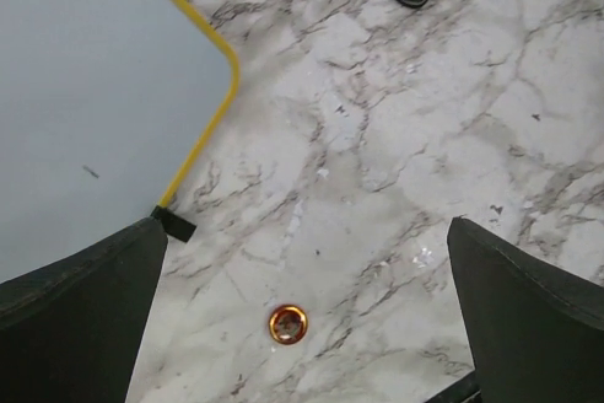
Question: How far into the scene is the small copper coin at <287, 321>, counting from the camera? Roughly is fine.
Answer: 13 inches

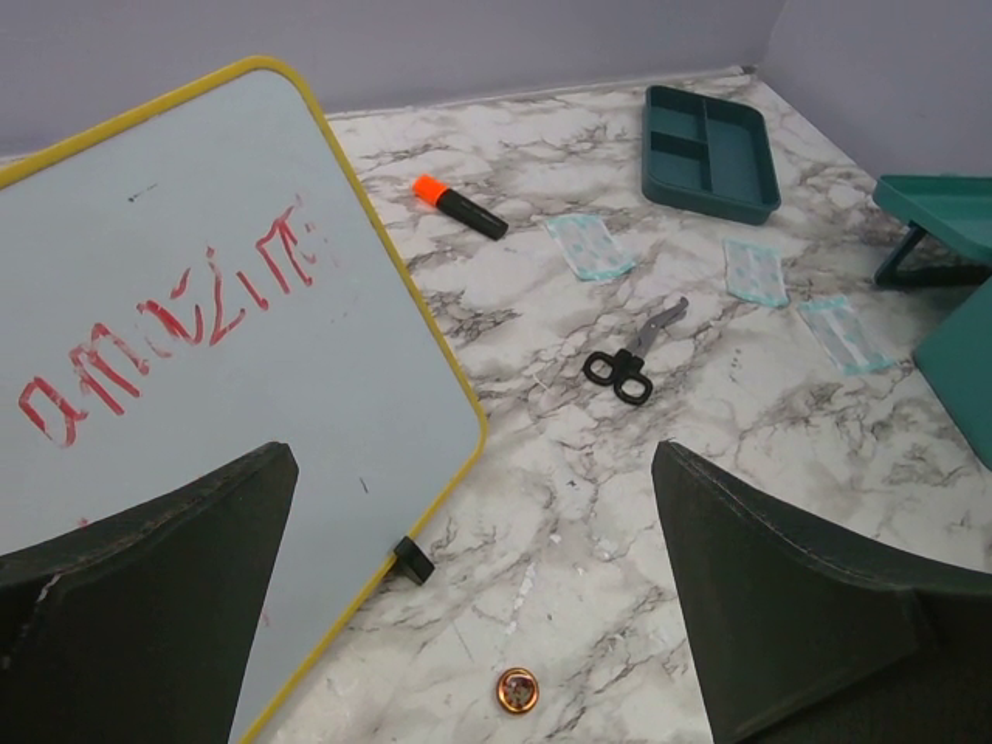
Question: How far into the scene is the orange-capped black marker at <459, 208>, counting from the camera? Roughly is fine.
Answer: 24 inches

